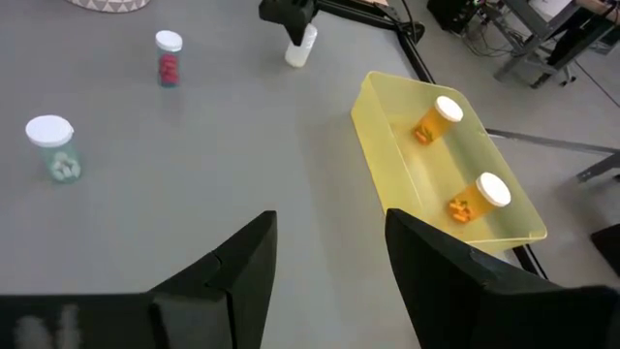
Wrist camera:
Input: If a crop mistakenly cut the yellow bin @ (422, 174) out of the photo, which half was removed, left or right?
Output: right
Input: If the white bottle @ (295, 56) is handed over to where the white cap @ (48, 127) sits, which way does it travel in the image, right or left?
Output: left
Input: If you traced a finger across the picture starting from its right side, would it hit the white bottle @ (295, 56) after the white cap @ (48, 127)?
Output: no
Input: In the OpenGL convention, where the camera looks down the negative z axis, which object has a z value nearer to zero, the white bottle @ (295, 56) or the white cap @ (48, 127)?
Output: the white cap
Input: In a camera coordinate system whose z axis points into the scene, would the white cap @ (48, 127) sit at a lower z than the white bottle @ (295, 56)?
Output: yes
